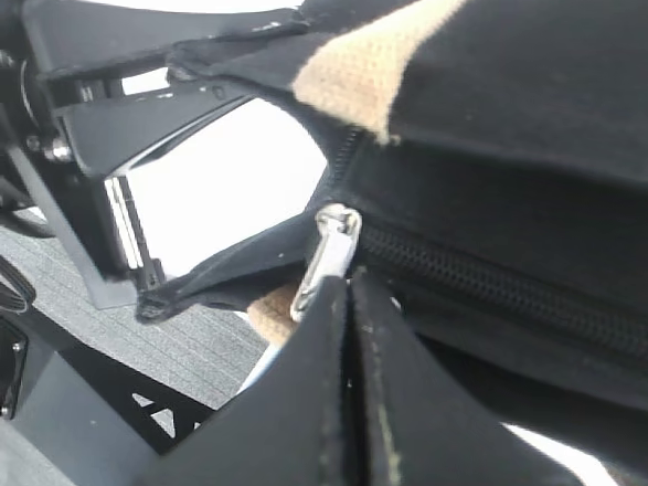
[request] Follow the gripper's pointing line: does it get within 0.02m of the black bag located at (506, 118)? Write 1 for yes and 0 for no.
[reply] 0
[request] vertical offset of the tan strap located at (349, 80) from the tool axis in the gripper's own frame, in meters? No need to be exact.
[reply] up by 0.05m
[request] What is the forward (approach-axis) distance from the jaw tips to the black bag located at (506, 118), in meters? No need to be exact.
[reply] 0.02m
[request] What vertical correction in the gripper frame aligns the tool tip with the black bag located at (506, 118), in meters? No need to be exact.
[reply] up by 0.04m
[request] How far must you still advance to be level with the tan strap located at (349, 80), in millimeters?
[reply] 25mm
